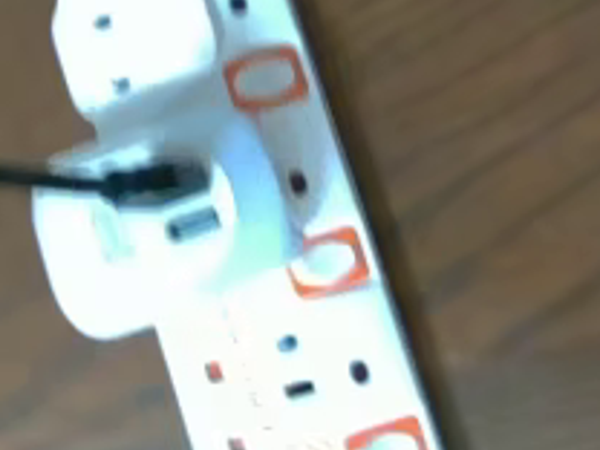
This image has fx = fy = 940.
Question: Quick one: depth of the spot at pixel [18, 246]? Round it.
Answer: Approx. 31 centimetres.

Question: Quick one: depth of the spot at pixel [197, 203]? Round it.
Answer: Approx. 23 centimetres.

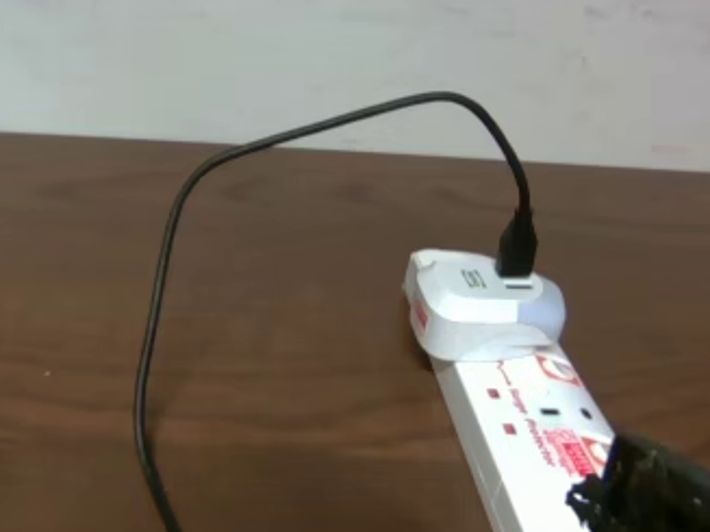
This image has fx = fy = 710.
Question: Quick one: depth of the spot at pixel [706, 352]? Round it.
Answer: Approx. 43 centimetres.

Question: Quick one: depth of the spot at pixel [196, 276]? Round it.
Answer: Approx. 42 centimetres.

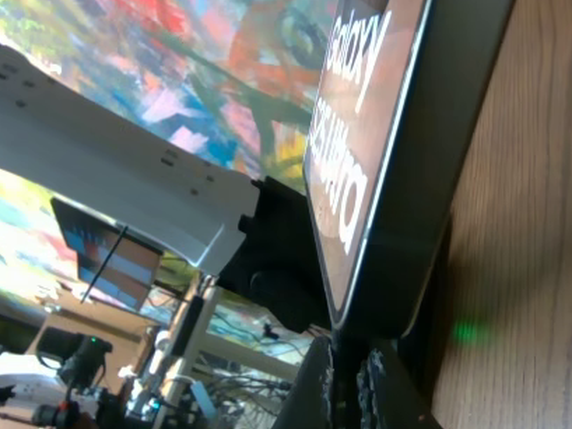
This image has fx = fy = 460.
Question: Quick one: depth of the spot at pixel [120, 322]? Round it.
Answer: Approx. 372 centimetres.

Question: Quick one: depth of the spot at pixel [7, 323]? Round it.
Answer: Approx. 442 centimetres.

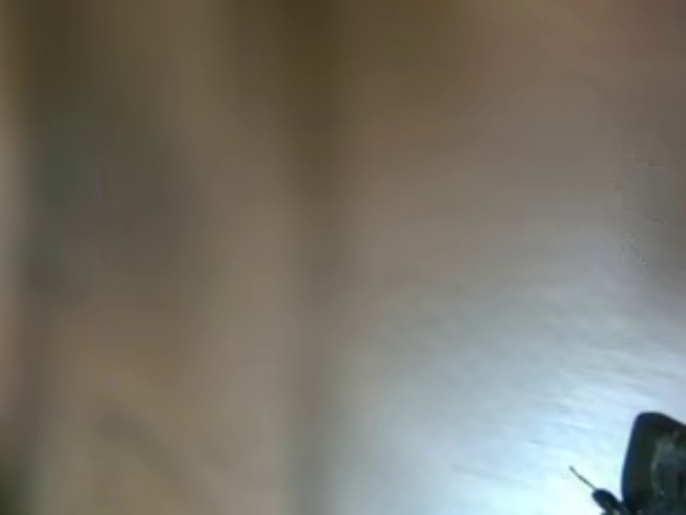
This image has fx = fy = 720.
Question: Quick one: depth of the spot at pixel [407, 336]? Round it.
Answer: Approx. 18 centimetres.

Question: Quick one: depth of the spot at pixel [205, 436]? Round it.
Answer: Approx. 23 centimetres.

